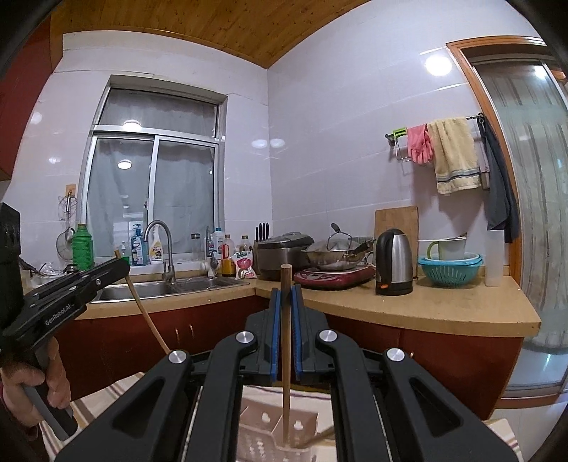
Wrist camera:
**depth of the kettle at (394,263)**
~68.1 cm

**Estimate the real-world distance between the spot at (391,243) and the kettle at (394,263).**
~7.0 cm

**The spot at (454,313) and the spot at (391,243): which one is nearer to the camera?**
the spot at (454,313)

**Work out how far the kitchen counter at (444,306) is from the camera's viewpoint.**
~48.9 cm

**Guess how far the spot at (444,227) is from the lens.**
~84.7 cm

